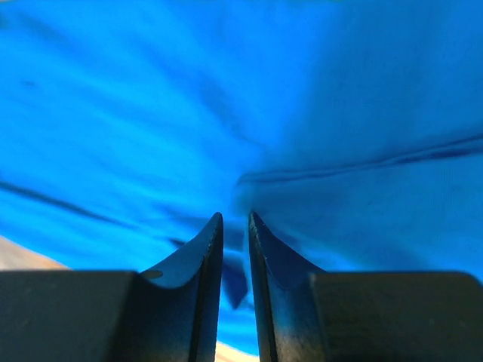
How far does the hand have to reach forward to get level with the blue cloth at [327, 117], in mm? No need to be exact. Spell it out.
Six millimetres

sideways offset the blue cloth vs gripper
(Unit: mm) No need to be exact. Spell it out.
Right: thirty-four millimetres

